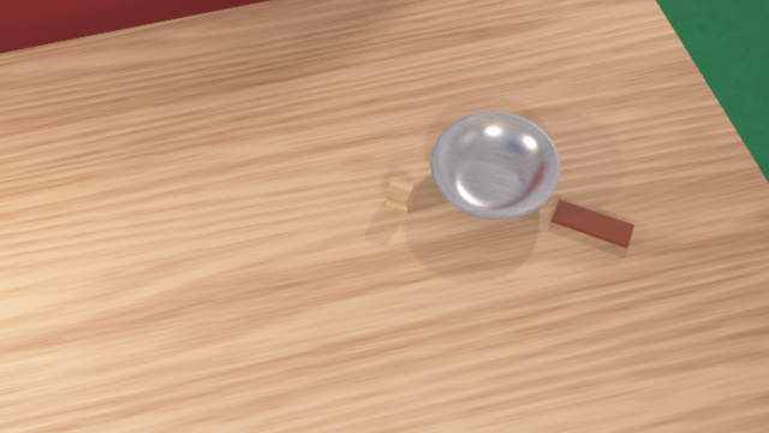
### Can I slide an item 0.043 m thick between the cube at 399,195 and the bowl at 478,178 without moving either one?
nope

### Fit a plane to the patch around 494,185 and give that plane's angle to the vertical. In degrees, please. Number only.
90

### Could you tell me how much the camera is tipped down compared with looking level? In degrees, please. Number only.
61

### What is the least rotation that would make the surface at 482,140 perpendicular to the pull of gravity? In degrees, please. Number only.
35

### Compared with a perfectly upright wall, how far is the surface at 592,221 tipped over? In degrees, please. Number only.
90

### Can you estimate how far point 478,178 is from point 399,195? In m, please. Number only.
0.093

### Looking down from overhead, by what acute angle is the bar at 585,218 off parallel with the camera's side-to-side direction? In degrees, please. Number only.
25

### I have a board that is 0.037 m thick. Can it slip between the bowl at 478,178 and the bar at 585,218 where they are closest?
nope

